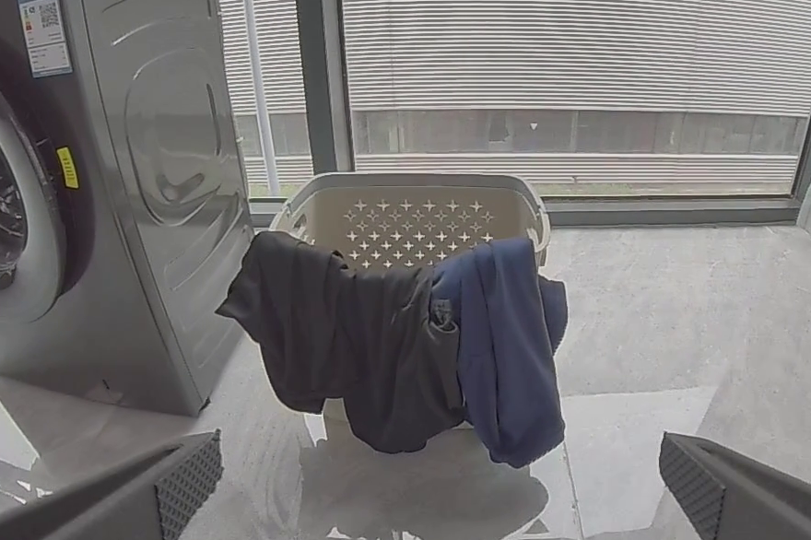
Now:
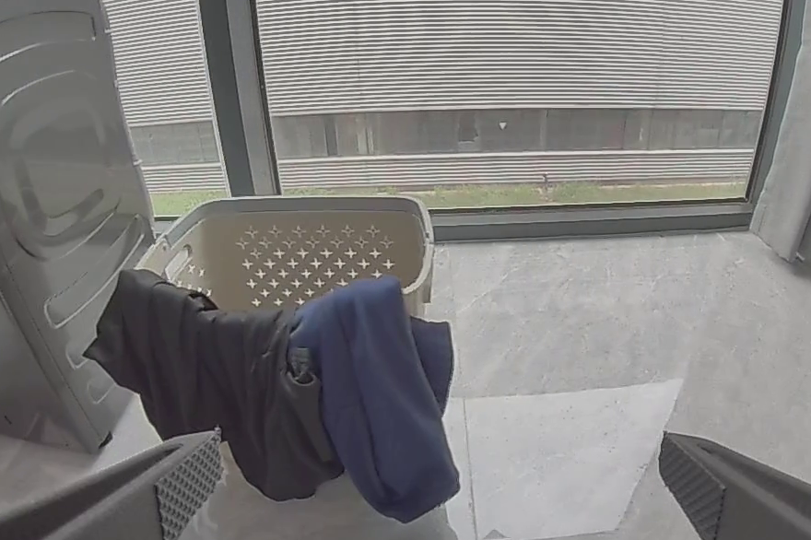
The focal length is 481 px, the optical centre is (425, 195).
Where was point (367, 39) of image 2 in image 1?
[446, 32]
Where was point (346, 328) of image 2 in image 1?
[484, 281]
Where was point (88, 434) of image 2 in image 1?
[190, 397]
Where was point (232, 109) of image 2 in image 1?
[321, 96]
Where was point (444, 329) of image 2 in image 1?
[560, 287]
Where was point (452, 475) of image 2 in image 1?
[560, 424]
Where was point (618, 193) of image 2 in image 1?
[673, 186]
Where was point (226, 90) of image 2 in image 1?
[314, 79]
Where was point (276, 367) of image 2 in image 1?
[419, 317]
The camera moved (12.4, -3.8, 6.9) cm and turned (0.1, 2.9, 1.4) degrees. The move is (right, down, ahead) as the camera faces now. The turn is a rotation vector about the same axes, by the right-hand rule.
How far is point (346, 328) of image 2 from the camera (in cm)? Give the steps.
Same point in image 1: (484, 281)
Lens distortion: small
Without the rotation = (484, 281) rotated by (-0.1, -2.9, -1.4) degrees = (462, 280)
Shift in x = 462 - 346 = 116 px
Pixels from centre = 462 - 425 = 37 px
Depth = (focal length · move right - pixels from centre · move ahead) / shift = (481 · 12.4 - 37 · 6.9) / 116 = (5964.4 - 255.3) / 116 = 5709.1 / 116 = 49.2 cm
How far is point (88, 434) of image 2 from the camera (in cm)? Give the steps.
Same point in image 1: (190, 397)
Lens distortion: too large to triangulate
Depth by eye ≈ 62.5 cm
